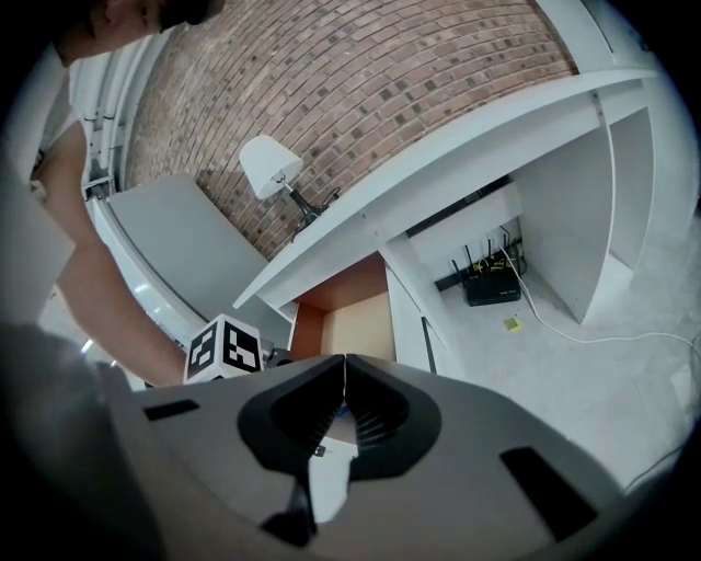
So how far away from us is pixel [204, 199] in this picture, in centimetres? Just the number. 70.8
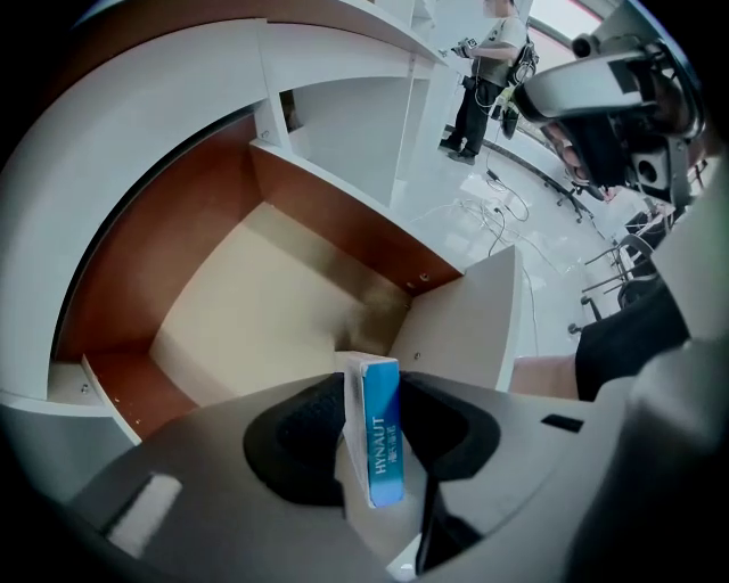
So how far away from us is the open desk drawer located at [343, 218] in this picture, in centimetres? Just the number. 17.9
